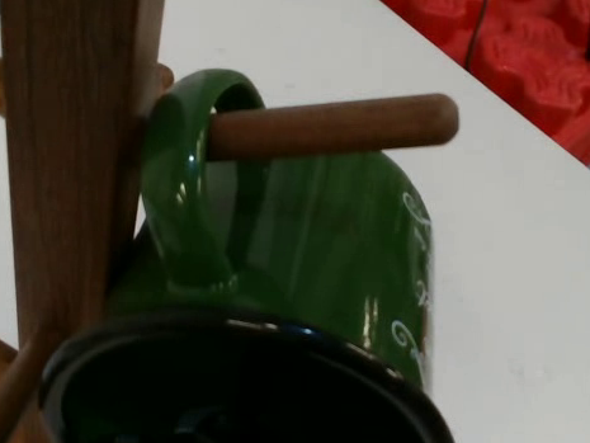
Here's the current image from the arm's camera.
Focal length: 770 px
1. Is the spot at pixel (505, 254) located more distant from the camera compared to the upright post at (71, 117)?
yes
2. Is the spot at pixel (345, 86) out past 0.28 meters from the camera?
yes
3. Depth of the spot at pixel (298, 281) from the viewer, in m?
about 0.153 meters
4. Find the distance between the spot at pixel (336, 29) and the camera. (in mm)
about 639 millimeters
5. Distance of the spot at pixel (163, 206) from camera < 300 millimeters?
yes
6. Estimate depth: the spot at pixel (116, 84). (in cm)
about 13.1 centimeters
